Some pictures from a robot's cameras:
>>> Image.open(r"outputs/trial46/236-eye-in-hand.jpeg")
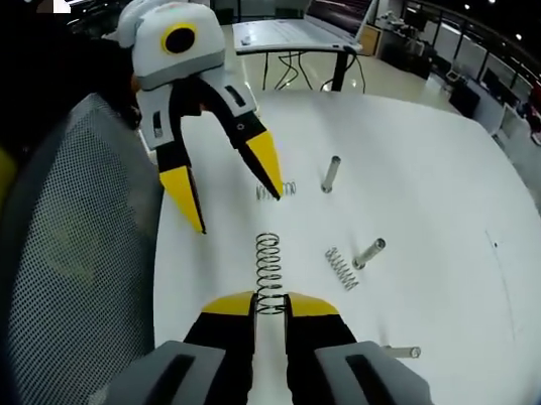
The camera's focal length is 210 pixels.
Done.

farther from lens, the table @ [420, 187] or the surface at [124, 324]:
table @ [420, 187]
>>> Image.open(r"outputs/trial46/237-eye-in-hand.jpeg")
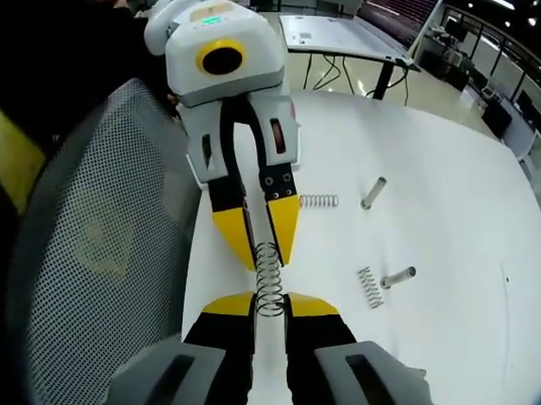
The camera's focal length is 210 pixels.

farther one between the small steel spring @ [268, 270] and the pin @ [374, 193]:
pin
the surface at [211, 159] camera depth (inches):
5.7
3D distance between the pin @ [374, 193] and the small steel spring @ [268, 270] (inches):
7.5
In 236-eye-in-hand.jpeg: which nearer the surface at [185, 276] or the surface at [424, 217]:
surface at [185, 276]
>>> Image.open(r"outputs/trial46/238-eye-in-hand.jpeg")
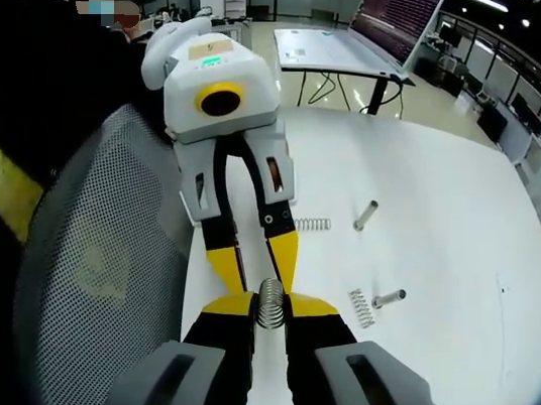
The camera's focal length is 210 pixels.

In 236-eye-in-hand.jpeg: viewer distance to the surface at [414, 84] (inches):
116.0
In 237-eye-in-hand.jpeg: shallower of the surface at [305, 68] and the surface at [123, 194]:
surface at [123, 194]
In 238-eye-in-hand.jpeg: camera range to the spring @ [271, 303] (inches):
4.5
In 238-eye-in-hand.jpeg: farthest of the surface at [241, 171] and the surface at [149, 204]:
surface at [241, 171]
